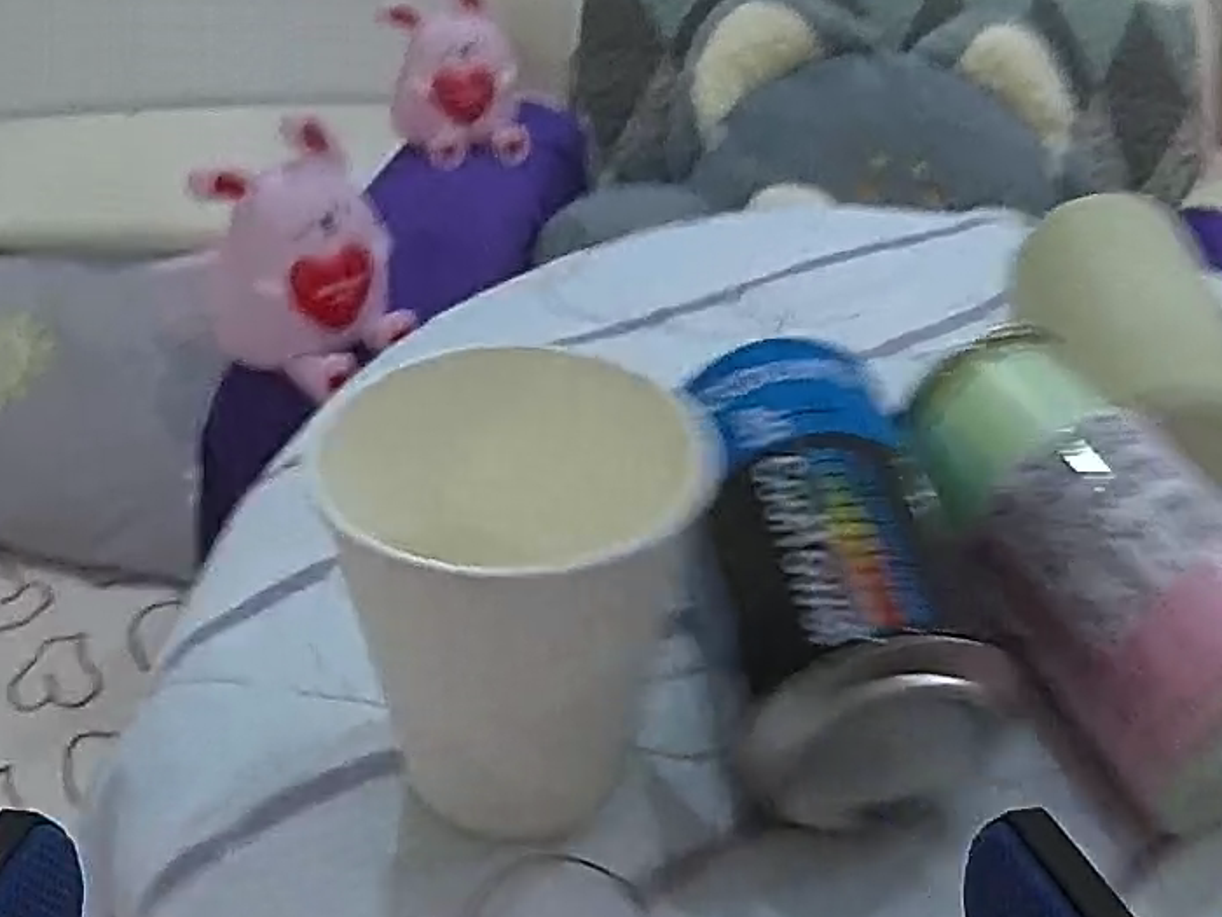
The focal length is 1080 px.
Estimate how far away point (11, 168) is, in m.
1.263
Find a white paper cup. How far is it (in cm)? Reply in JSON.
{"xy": [505, 500], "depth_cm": 22.3}
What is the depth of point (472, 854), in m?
0.224
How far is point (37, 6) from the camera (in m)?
1.319
